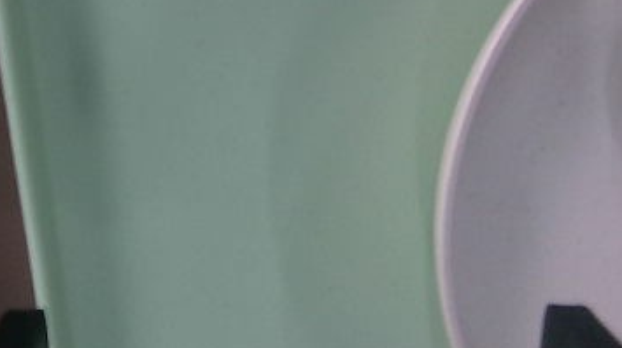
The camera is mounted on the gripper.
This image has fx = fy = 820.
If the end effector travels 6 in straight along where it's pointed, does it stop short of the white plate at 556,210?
No.
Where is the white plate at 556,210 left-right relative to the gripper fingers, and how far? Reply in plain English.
Measured sideways from the fingers, the position of the white plate at 556,210 is 7.9 cm to the right.
